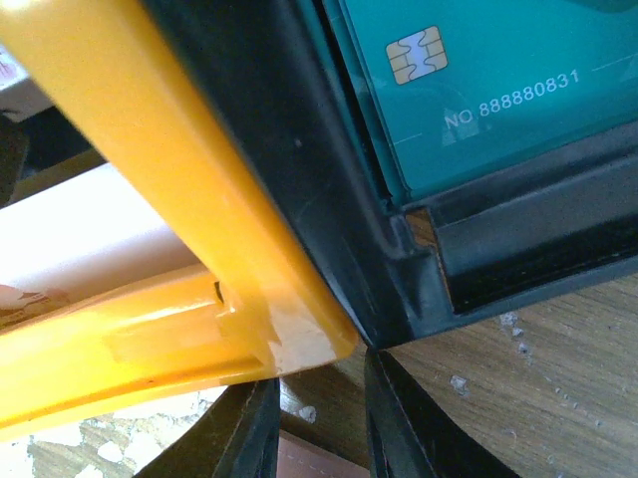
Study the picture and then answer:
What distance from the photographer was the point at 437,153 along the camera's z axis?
83mm

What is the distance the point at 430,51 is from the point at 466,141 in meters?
0.020

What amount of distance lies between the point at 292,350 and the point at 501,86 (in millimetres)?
66

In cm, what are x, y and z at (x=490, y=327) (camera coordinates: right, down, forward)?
(4.0, 2.0, 9.2)

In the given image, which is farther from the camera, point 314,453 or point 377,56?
point 314,453

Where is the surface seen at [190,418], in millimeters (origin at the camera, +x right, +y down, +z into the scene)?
(-37, 50, 109)

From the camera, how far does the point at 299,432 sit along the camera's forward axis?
102mm

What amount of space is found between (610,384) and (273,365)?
0.075 meters

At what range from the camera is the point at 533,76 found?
0.255 ft

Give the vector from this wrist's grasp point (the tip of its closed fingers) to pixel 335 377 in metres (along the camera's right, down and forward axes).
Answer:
(0.003, 0.002, 0.004)

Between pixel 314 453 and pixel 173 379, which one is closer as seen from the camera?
pixel 173 379

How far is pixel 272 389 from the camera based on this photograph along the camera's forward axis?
81 mm

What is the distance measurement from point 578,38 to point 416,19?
0.104ft

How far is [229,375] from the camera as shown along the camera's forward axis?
0.229 ft

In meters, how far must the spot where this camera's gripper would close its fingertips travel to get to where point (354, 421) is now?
0.016

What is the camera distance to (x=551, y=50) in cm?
7.6

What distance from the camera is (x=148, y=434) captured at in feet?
0.368

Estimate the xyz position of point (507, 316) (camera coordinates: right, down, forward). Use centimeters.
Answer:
(4.4, 1.8, 9.1)

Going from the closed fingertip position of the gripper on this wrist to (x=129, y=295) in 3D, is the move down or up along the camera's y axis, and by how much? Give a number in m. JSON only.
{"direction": "up", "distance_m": 0.024}

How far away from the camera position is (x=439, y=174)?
0.083 meters

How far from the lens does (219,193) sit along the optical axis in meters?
0.048

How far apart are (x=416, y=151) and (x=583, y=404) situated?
0.069 metres

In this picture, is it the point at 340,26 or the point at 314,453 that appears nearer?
the point at 340,26

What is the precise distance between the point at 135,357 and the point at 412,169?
0.214 ft

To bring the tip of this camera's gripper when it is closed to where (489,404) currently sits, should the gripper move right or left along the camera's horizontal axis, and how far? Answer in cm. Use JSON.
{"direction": "right", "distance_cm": 4.0}
